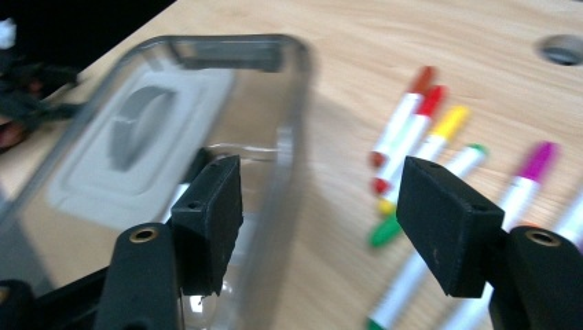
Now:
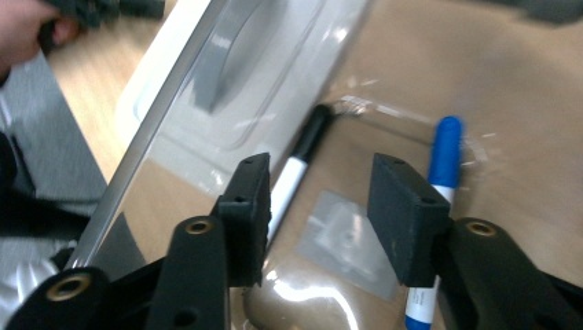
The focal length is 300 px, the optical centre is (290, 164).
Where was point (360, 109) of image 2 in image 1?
[231, 149]
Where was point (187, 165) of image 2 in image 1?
[105, 212]
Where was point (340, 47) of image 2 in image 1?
[215, 116]
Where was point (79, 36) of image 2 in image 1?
[22, 141]
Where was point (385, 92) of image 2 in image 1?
[244, 137]
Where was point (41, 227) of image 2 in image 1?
out of view
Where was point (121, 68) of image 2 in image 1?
hidden
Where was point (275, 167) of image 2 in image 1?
[172, 197]
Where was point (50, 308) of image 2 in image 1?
on the gripper
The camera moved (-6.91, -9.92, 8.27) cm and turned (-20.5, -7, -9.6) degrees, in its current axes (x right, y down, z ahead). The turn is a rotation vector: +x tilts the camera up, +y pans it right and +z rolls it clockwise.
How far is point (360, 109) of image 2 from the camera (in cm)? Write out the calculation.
In image 1: (231, 149)
Lens distortion: small
Without the rotation = (231, 149) rotated by (20.5, 7, 9.6) degrees = (278, 28)
Shift in x = 278 - 360 = -82 px
Pixels from centre = 278 - 290 = -12 px
Depth = (focal length × move right - pixels from centre × move ahead) / shift = (300 × (-6.91) - (-12) × 8.27) / (-82) = (-2073 - (-99.24)) / (-82) = -1973.76 / (-82) = 24.1 cm
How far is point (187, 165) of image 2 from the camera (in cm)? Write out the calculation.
In image 1: (105, 212)
Lens distortion: small
Without the rotation = (105, 212) rotated by (20.5, 7, 9.6) degrees = (152, 77)
Shift in y = 77 - 165 = -88 px
Pixels from centre = 77 - 164 = -87 px
Depth = (focal length × move down - pixels from centre × move ahead) / shift = (300 × (-9.92) - (-87) × 8.27) / (-88) = (-2976 - (-719.49)) / (-88) = -2256.51 / (-88) = 25.6 cm
